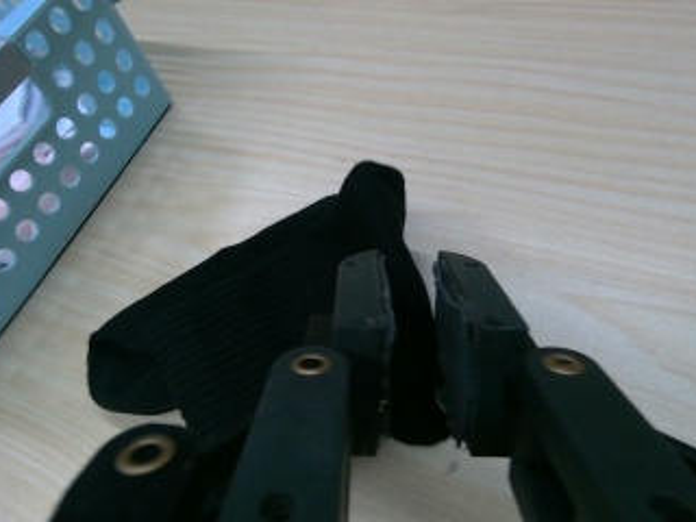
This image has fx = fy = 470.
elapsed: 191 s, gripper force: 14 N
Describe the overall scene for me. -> A black ribbed sock lies on a light wood-grain surface, with the dark jaws of a gripper reaching in from the bottom. A blue-grey basket with round holes sits in the upper left corner.
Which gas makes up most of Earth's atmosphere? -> Nitrogen
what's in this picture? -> A dark two-jaw gripper at a black sock on a pale wooden surface, next to a perforated blue-grey basket.
distance camera the black sock at (233, 316)
No need to be exact. -> about 16 cm
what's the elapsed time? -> 191 s
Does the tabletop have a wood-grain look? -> Yes, it has a light wood-grain look.
